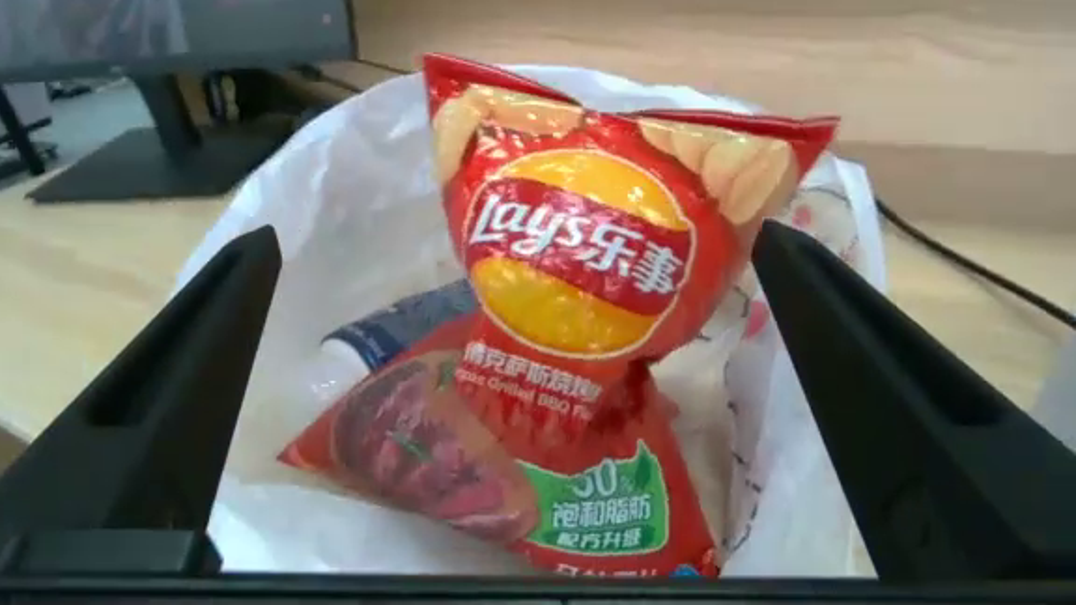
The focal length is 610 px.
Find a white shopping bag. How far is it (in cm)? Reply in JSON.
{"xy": [342, 193], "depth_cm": 25.8}
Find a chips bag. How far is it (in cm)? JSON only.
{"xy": [501, 434], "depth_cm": 17.1}
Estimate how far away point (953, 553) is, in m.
0.070
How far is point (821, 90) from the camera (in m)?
0.487
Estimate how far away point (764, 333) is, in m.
0.255
